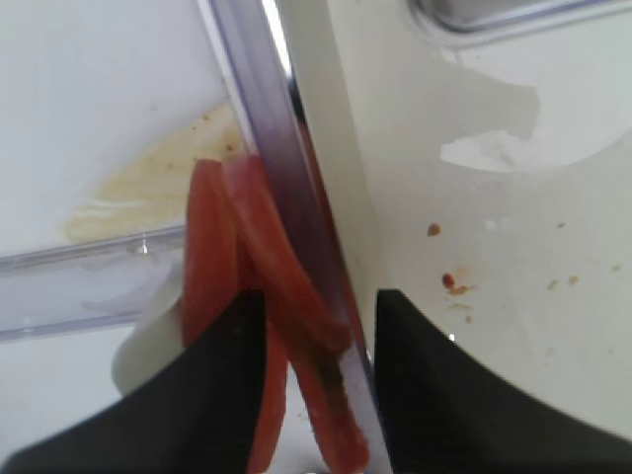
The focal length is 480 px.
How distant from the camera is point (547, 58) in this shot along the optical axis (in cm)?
12.2

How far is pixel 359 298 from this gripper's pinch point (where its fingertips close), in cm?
4.1

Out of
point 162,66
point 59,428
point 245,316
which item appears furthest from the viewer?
point 59,428

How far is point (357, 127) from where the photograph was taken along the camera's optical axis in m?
0.135

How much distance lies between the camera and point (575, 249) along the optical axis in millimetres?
147

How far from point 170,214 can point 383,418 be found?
90 millimetres

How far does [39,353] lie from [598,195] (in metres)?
0.206

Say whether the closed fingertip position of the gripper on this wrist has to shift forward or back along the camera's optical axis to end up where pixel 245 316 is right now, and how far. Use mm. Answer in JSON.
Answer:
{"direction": "back", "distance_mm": 20}

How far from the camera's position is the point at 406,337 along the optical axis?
0.091 metres

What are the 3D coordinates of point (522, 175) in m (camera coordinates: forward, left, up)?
(0.137, -0.058, 0.011)

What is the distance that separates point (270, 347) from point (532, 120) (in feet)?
0.297

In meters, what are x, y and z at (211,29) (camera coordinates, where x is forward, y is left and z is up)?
(0.127, 0.028, 0.048)

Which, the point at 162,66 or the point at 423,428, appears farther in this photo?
the point at 162,66

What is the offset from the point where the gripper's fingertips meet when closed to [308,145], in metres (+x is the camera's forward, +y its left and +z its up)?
(0.018, 0.004, 0.048)

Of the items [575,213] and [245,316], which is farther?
[575,213]

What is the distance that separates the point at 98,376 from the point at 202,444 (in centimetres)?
15.6

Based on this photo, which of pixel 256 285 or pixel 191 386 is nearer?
pixel 191 386

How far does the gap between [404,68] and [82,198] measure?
10.8cm

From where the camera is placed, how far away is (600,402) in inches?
6.91

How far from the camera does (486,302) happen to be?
15.9 cm

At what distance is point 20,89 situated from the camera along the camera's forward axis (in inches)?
5.52

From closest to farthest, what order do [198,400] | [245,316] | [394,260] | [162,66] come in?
[198,400] < [245,316] < [162,66] < [394,260]

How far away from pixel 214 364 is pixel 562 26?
110 millimetres

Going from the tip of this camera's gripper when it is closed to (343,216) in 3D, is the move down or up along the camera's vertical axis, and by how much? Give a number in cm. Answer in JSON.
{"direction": "up", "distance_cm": 2.7}

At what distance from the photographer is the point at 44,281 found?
0.572 feet

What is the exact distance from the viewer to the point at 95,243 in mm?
164

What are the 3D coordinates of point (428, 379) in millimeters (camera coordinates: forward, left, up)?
(77, -17, -26)
